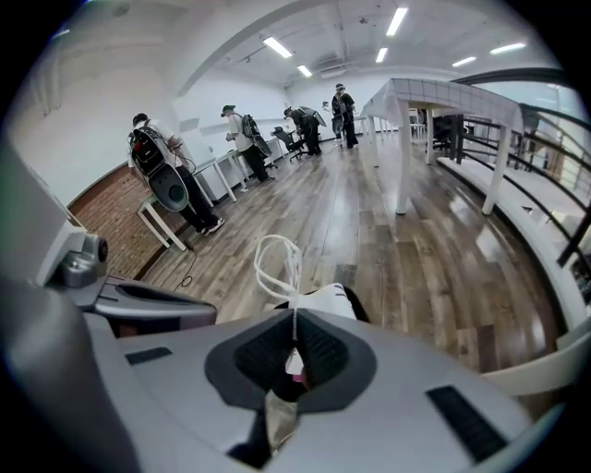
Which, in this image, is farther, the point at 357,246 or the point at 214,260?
the point at 214,260

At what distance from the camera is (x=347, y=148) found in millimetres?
2968

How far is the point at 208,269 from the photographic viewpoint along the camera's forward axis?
99.6 centimetres

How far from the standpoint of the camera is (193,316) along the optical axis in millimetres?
93

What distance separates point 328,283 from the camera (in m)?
0.61

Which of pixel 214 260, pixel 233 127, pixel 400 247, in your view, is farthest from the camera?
pixel 233 127

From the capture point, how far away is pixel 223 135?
247.1 centimetres

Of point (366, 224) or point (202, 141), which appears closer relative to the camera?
point (366, 224)

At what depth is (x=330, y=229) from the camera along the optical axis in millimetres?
887

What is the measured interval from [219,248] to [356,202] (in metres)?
1.24

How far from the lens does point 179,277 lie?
3.430 feet

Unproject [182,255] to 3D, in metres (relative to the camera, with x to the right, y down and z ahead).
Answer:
(-1.330, 0.161, 1.362)

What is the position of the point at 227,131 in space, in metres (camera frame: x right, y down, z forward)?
(-1.584, -2.524, 2.535)

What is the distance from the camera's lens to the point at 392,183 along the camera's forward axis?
43.07 inches

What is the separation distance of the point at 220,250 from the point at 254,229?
35.8cm

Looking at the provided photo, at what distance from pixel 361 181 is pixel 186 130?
114.46 inches

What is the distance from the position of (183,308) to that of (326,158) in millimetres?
3120

